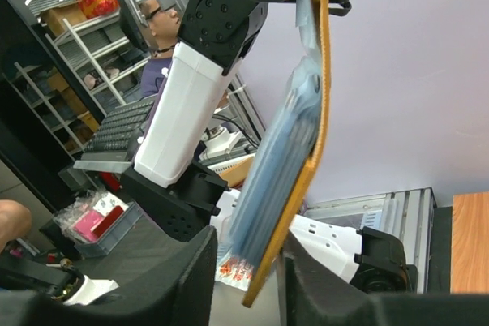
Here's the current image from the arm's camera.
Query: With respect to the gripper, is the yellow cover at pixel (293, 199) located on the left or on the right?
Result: Right
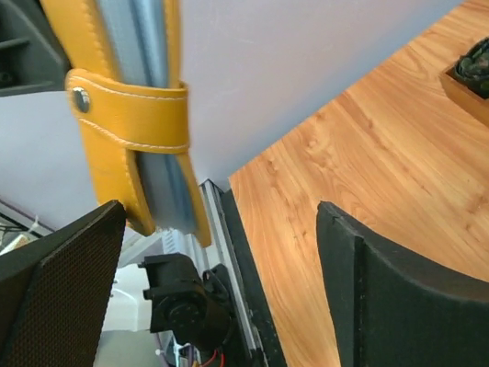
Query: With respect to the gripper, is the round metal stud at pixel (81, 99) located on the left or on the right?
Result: Left
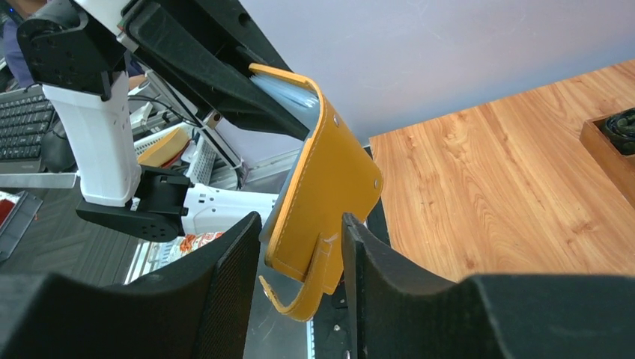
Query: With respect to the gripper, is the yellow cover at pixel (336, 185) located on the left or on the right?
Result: Right
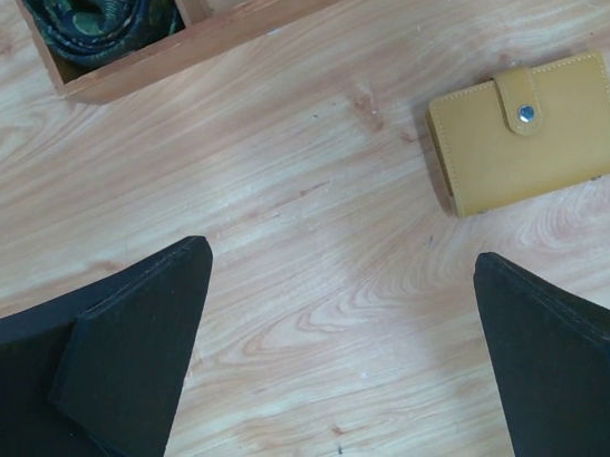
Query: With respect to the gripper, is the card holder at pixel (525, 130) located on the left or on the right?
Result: Right
